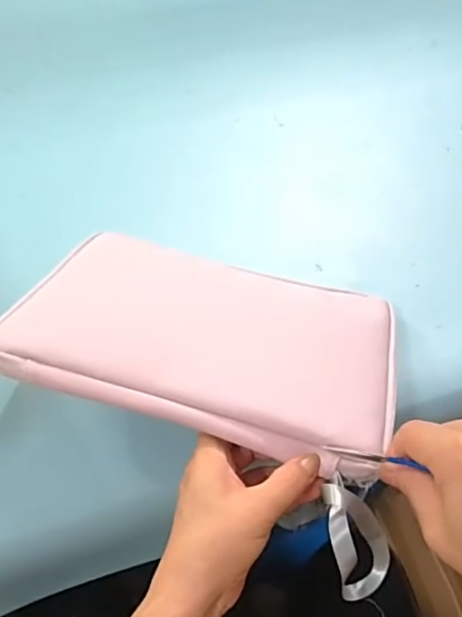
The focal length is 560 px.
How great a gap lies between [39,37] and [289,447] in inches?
26.32

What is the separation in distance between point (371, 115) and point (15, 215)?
0.43 m

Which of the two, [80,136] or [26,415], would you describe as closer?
[26,415]

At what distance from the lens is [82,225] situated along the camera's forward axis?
2.017ft

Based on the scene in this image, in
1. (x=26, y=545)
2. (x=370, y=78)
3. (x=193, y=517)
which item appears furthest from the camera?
(x=370, y=78)

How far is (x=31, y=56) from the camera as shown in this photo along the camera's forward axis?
745 millimetres

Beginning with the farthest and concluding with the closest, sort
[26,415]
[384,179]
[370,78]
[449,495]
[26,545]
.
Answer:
[370,78] > [384,179] > [26,415] > [26,545] > [449,495]

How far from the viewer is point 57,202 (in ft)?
2.03

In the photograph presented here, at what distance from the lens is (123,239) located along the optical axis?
0.52 meters

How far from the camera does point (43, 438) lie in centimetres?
42.9

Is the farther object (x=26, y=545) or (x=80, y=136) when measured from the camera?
(x=80, y=136)

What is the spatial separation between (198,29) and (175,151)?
238mm

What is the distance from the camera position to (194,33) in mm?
805

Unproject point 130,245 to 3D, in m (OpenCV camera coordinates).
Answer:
(-0.090, -0.054, 0.507)

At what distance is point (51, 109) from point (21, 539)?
19.62 inches

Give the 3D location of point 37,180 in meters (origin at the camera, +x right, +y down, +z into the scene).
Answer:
(-0.210, -0.136, 0.623)

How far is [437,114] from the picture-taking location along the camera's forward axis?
713 mm

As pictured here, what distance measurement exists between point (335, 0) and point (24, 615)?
35.40 inches

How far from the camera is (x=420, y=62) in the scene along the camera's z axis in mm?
784

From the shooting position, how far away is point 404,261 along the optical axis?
57.6 cm

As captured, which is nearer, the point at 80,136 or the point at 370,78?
the point at 80,136

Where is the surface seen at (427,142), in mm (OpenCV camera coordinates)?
(223, -185, 679)

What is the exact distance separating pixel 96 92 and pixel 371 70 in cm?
35.1
